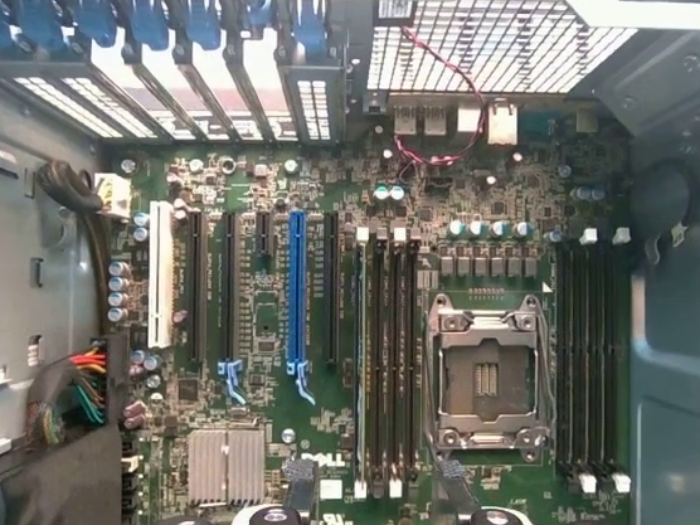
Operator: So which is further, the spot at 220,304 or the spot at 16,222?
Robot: the spot at 220,304
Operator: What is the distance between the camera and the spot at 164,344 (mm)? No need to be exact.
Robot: 291 mm
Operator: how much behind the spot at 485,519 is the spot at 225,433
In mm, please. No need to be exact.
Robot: 195 mm
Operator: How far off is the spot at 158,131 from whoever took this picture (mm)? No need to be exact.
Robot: 288 mm
